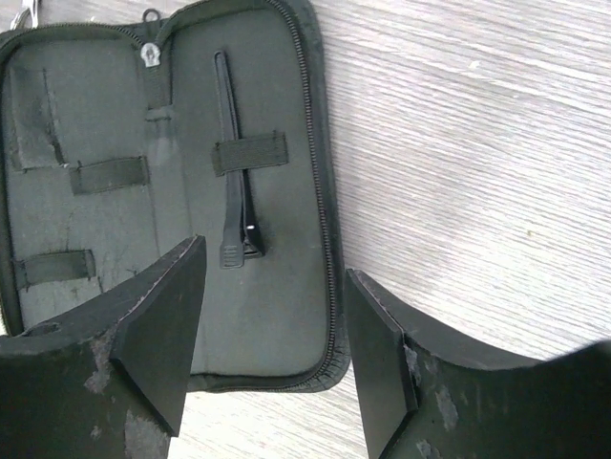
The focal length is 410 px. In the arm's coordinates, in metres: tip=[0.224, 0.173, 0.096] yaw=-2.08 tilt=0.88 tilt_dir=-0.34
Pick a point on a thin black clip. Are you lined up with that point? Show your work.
Thin black clip: pixel (243, 246)
Spot straight below the gripper: (299, 260)
Gap right in the image ~ -0.029 m
Gap up in the image ~ 0.007 m
Image right, in the arm's axes = (cos(yaw), sin(yaw)) = (cos(-2.08), sin(-2.08)) = (-0.487, -0.873)
Image up, in the arm's axes = (-sin(yaw), cos(yaw)) = (0.873, -0.487)
Move = gap right * image right + gap up * image up = -0.029 * (-0.487, -0.873) + 0.007 * (0.873, -0.487) = (0.020, 0.022) m
Goal = tip + move = (0.224, 0.173) + (0.020, 0.022) = (0.244, 0.195) m
Distance to move = sqrt(0.020**2 + 0.022**2) = 0.030 m
Lined up (within 0.02 m)? 0.030 >= 0.02, so no
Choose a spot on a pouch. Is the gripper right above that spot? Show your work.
Pouch: pixel (156, 126)
Spot straight below the gripper: (299, 260)
Gap right in the image ~ -0.082 m
Gap up in the image ~ 0.073 m
Image right, in the arm's axes = (cos(yaw), sin(yaw)) = (cos(-2.08), sin(-2.08)) = (-0.487, -0.873)
Image up, in the arm's axes = (-sin(yaw), cos(yaw)) = (0.873, -0.487)
Move = gap right * image right + gap up * image up = -0.082 * (-0.487, -0.873) + 0.073 * (0.873, -0.487) = (0.104, 0.036) m
Goal = tip + move = (0.224, 0.173) + (0.104, 0.036) = (0.328, 0.209) m
Distance to move = sqrt(0.104**2 + 0.036**2) = 0.110 m
Lined up (within 0.02 m)? 0.110 >= 0.02, so no
